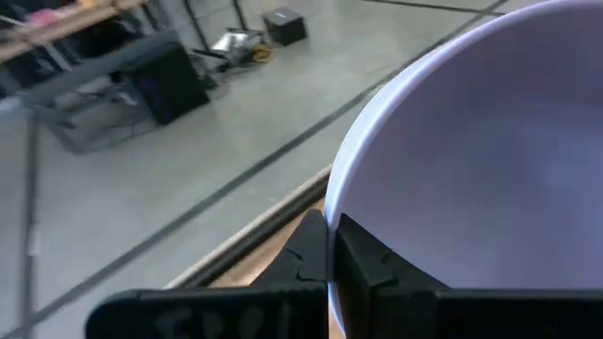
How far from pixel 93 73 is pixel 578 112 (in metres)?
2.902

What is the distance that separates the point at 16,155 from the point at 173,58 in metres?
1.800

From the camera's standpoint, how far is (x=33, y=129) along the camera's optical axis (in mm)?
3069

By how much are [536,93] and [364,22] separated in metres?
3.275

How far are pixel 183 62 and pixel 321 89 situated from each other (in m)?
1.099

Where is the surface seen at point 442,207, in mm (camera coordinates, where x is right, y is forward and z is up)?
(61, 134, -16)

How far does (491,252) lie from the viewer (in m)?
0.139

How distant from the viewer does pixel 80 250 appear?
170.0cm

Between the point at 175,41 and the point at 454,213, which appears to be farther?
the point at 175,41

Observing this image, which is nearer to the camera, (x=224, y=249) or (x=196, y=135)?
(x=224, y=249)

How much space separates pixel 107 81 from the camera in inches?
107.90

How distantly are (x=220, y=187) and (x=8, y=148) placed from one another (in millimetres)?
2554

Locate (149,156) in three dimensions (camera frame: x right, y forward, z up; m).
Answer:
(-1.131, 2.218, 0.111)

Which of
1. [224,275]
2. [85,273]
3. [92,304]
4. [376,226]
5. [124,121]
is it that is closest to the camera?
[376,226]

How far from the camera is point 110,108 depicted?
295.2cm

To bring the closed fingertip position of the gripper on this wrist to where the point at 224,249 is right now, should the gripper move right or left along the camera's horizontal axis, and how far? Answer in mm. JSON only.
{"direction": "left", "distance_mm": 110}

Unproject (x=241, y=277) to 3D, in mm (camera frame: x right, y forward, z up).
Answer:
(-75, 367, -127)

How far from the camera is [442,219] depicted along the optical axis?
0.441 feet

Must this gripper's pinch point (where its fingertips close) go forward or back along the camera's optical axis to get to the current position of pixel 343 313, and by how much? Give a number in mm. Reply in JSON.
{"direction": "back", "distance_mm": 25}

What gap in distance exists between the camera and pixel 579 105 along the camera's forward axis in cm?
12.1

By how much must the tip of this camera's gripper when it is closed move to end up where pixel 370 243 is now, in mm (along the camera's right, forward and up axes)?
(7, -30, 0)

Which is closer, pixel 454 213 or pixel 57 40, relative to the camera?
pixel 454 213

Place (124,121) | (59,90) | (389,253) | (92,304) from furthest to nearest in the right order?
(124,121), (59,90), (92,304), (389,253)

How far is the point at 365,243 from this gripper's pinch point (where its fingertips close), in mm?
31

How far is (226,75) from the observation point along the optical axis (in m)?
2.888

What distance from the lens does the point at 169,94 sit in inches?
94.60

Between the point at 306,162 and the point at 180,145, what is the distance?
1.035 metres
